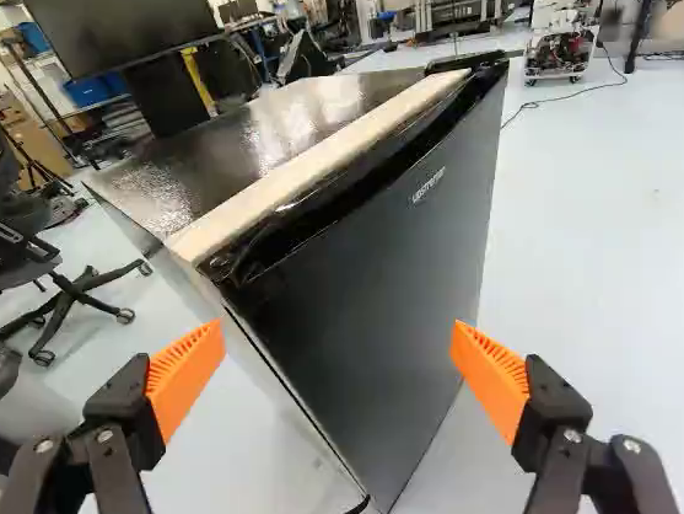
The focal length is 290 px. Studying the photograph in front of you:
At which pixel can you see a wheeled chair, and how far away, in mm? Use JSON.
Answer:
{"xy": [9, 262], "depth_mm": 988}

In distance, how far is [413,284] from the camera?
36.1 centimetres

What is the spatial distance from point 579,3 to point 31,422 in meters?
4.08

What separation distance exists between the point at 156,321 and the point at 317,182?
52.53 inches

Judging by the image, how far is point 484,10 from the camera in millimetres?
4877

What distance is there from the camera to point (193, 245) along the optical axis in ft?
0.65

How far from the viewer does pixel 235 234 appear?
0.20 metres

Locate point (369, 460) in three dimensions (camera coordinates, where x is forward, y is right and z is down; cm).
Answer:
(44.1, 4.1, 31.1)

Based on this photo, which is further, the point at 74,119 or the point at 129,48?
the point at 74,119

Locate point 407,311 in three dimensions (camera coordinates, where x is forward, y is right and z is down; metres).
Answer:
(0.373, 0.083, 0.070)

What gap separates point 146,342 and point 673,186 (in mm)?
2419

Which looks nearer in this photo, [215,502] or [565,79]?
[215,502]

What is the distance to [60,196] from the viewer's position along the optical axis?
9.249ft

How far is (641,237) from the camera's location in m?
1.13

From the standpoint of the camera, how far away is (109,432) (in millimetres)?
98

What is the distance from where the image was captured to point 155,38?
2.28 m

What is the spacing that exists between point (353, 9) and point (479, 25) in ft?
14.14

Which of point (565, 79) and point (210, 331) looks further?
point (565, 79)
